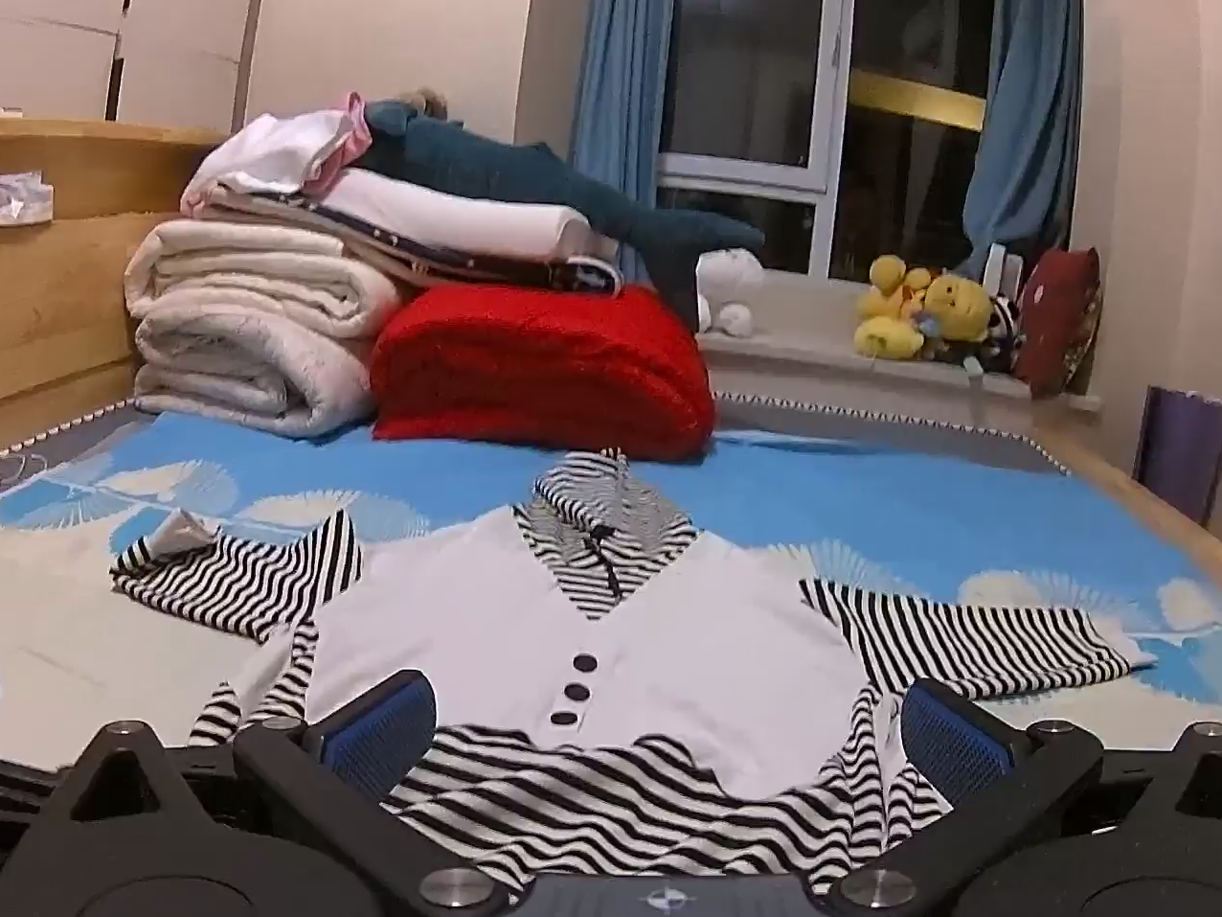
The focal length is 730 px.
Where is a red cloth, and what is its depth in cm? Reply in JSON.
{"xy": [471, 360], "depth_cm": 110.9}
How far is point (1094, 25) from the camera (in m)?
1.415
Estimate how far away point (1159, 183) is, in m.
1.318
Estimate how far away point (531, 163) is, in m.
1.240
